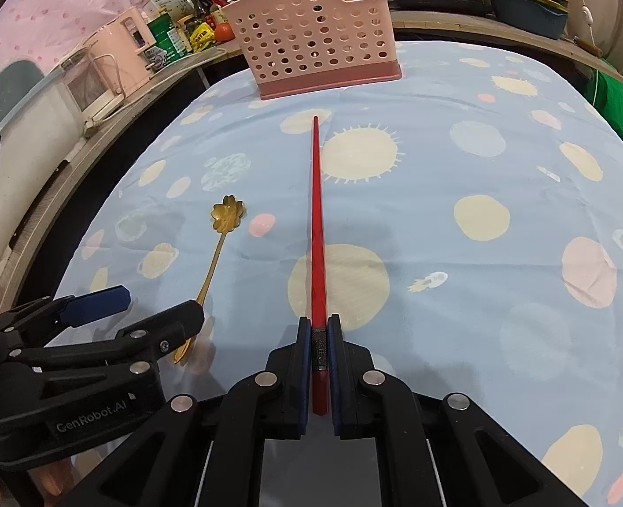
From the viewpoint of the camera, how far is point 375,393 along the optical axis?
0.230ft

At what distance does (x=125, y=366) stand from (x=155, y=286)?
0.13m

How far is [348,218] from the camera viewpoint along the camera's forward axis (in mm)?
162

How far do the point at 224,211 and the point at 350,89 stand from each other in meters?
0.20

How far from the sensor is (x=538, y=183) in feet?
0.44

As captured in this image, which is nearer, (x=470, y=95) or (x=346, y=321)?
(x=346, y=321)

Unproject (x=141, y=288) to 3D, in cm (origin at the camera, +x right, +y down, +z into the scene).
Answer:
(-13.4, 2.6, 18.3)

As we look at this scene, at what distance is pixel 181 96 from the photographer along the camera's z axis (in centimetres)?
53.1

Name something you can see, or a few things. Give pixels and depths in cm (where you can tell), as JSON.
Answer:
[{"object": "red chopstick", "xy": [317, 226], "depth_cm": 16.0}, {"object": "pink perforated utensil basket", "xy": [314, 46], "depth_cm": 24.6}, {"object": "dark blue planter", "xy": [526, 10]}, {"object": "green bag", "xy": [614, 108]}, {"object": "pink appliance", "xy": [120, 50]}]

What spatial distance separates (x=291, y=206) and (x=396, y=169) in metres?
0.08

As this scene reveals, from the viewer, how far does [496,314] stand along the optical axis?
10.5 centimetres

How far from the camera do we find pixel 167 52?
1.890ft

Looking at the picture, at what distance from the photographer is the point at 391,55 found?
9.47 inches

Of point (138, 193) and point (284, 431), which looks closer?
point (284, 431)

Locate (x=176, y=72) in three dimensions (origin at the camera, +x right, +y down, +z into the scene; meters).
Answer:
(-0.285, -0.377, 0.425)

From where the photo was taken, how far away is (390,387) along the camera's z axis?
0.234 ft

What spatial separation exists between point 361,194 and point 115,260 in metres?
0.23
